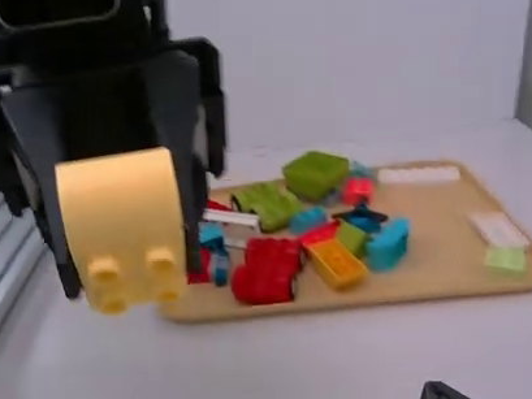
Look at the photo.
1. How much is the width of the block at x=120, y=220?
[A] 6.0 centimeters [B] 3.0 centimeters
B
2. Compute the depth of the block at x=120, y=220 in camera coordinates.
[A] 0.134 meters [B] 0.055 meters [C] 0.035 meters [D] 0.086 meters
A
